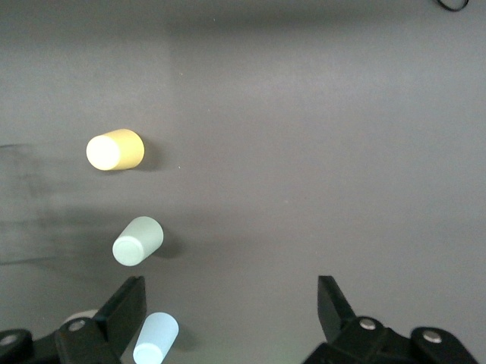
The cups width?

approximately 0.064m

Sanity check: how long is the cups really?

approximately 0.105m

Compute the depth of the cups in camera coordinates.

approximately 0.507m

